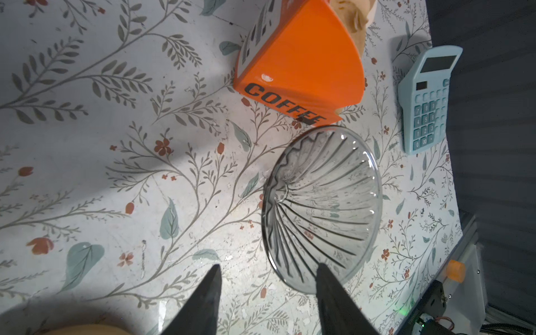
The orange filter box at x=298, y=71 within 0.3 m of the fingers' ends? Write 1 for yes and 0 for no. 1
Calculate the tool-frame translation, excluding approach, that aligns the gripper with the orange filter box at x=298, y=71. right 0.023 m and up 0.085 m
